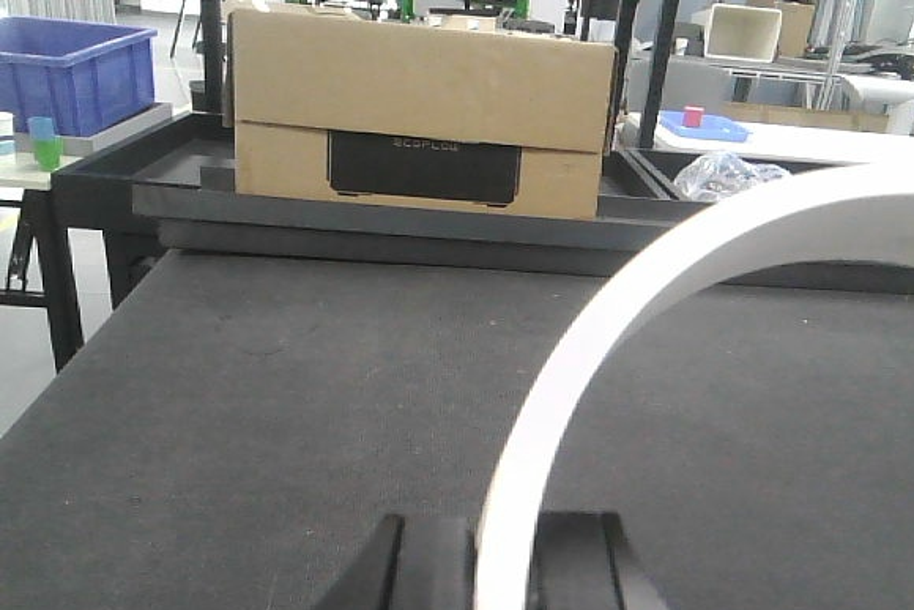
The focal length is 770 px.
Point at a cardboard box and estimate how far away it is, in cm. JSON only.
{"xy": [375, 114], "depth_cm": 96.1}
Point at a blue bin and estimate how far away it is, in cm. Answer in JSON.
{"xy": [71, 71], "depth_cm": 144.7}
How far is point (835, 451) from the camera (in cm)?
70.6
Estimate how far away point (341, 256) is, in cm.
101.0
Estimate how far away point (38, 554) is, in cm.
50.8
